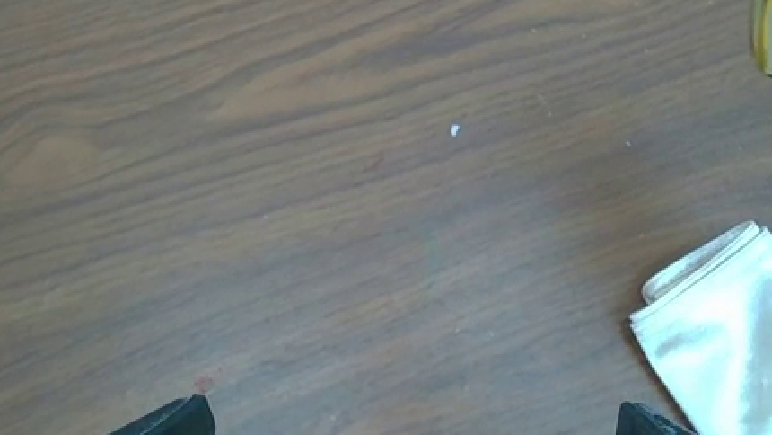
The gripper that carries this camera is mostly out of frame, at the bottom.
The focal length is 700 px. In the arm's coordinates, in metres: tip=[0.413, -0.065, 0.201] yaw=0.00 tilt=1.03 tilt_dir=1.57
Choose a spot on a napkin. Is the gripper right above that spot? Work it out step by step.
Napkin: at (735, 331)
Going straight down, the gripper lands at: (426, 428)
Error right in the picture ≈ 0.142 m
Error up in the picture ≈ 0.044 m
Picture right, in the arm's axes = (cos(yaw), sin(yaw)) = (cos(0.00), sin(0.00)) = (1.000, 0.000)
Picture up, in the arm's axes = (-sin(yaw), cos(yaw)) = (0.000, 1.000)
Move = error right · picture right + error up · picture up = 0.142 · (1.000, 0.000) + 0.044 · (0.000, 1.000) = (0.142, 0.044) m
Target = tip + move = (0.413, -0.065) + (0.142, 0.044) = (0.555, -0.021) m
Length of the move = √(0.142² + 0.044²) = 0.149 m
Lined up (within 0.02 m)? 0.149 ≥ 0.02, so no
